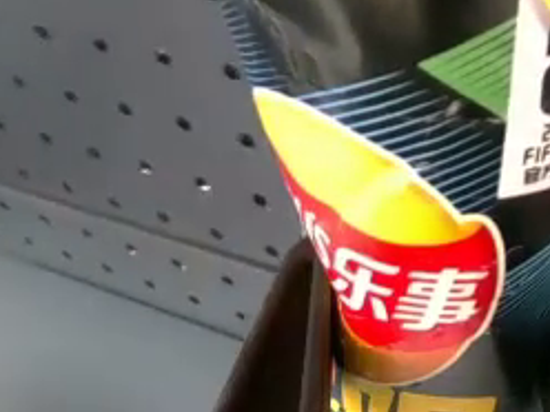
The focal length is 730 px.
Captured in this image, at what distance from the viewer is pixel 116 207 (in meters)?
0.313

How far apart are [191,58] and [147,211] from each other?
0.084 m

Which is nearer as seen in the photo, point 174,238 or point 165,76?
point 165,76

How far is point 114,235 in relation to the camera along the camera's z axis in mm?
327

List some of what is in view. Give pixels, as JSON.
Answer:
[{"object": "can", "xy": [429, 328]}]

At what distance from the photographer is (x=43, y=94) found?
28.7 cm

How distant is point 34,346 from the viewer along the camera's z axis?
0.380 m

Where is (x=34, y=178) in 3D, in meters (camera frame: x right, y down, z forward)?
(-0.101, -0.010, 0.330)

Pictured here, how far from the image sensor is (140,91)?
26.0 cm

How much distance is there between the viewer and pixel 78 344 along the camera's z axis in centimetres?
37.2

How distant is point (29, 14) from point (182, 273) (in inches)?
4.61

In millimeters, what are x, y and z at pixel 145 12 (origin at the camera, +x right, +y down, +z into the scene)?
(-38, -58, 236)

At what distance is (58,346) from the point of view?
376 millimetres

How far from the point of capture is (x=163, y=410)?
1.091 ft

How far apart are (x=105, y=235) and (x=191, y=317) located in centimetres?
5.4

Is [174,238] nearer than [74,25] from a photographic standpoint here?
No

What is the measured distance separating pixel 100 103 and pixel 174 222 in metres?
0.054
